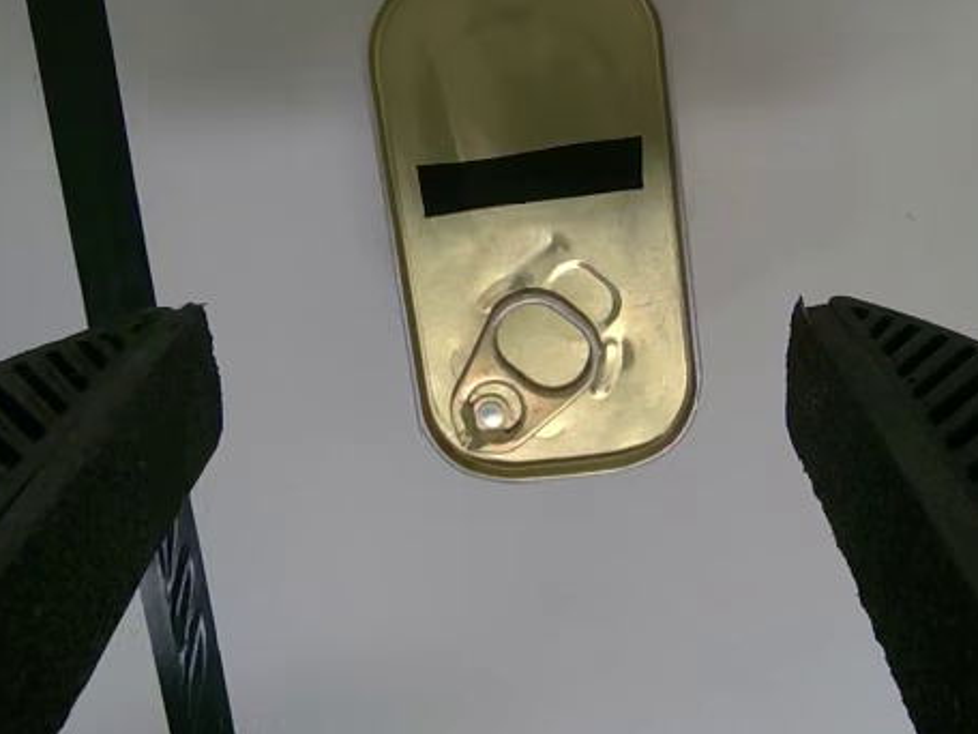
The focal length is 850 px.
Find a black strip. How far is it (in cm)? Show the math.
Pixel: (599, 166)
Endpoints: (422, 191), (641, 162)
Size in the image = √((641 − 422)² + (191 − 162)²) = 221 px
Physical size ≈ 4.2 cm
Depth = focal length × physical size ÷ size in the image = 850 × 4.2 ÷ 221 = 16.2 cm
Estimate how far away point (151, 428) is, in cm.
9.7
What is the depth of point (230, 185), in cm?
20.8
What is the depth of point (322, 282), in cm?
21.2
